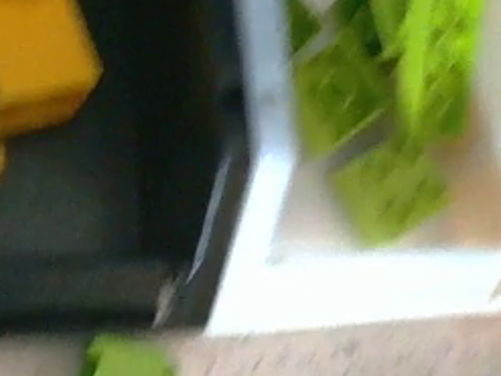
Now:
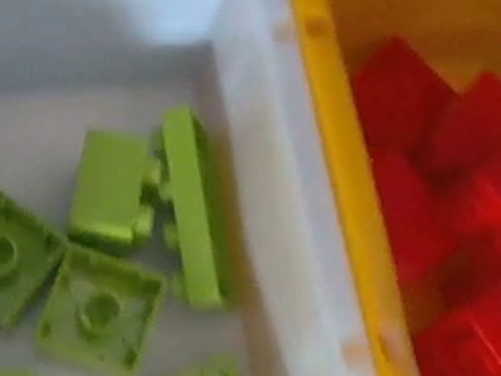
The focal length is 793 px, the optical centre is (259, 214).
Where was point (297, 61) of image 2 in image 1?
out of view
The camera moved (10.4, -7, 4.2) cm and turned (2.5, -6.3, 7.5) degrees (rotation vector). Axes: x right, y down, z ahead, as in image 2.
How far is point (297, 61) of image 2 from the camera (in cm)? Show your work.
Match in image 1: out of view, so can't triangulate
Estimated depth: about 21.5 cm
